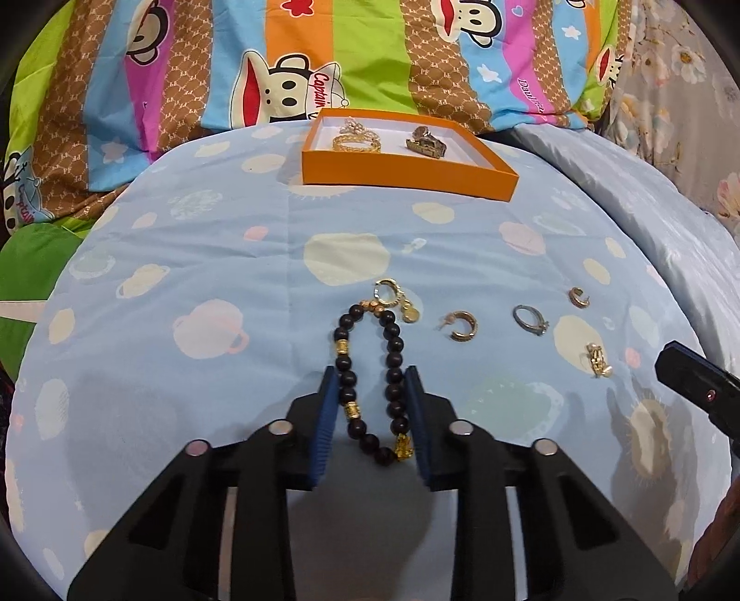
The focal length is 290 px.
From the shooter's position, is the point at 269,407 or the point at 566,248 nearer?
the point at 269,407

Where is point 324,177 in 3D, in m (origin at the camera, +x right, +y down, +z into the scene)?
(-0.039, -0.106, 0.229)

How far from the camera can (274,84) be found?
1.184 ft

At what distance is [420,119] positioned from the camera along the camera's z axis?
1.184 feet

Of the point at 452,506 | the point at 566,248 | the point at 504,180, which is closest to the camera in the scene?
the point at 452,506

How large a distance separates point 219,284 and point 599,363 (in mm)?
243

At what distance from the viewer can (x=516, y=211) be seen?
0.793 ft

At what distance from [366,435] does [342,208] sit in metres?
0.17

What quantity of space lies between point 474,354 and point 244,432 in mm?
116

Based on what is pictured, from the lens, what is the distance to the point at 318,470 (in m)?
0.07

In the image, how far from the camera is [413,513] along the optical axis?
0.09 m

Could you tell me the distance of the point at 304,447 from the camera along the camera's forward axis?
0.07 meters

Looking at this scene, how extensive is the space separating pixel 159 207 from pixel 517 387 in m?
0.32

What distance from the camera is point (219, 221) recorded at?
0.641 feet

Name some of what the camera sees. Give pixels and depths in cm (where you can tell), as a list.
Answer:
- gold hoop charm [393, 296]
- orange tray [407, 178]: 23.4 cm
- striped monkey-print quilt [324, 60]: 38.0 cm
- dark bead bracelet [370, 370]
- silver ring [530, 319]
- hoop earring [460, 326]

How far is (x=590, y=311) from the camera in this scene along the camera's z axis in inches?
6.52

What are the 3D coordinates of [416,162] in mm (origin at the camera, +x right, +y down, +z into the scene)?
(40, -119, 222)

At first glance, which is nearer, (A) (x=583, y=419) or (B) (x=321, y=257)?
(A) (x=583, y=419)
